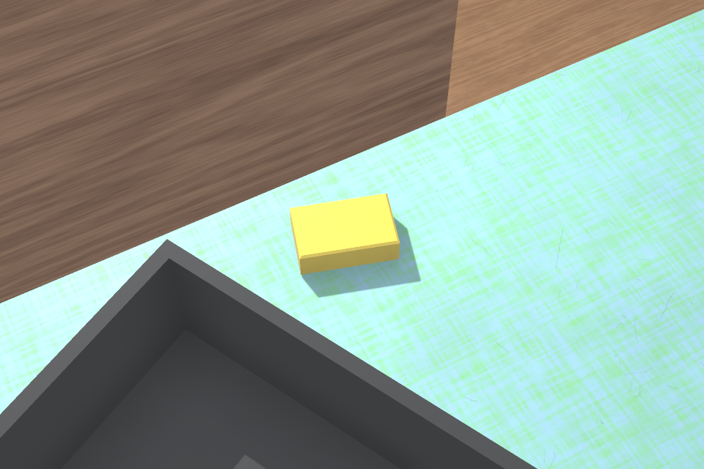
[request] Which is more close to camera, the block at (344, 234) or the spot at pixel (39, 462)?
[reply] the spot at pixel (39, 462)
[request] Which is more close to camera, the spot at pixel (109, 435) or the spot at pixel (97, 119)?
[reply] the spot at pixel (109, 435)
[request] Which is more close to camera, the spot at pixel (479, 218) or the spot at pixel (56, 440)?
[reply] the spot at pixel (56, 440)
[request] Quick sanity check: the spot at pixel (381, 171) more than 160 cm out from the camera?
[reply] nope
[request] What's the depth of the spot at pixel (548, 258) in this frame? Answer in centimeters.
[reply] 66.3 cm
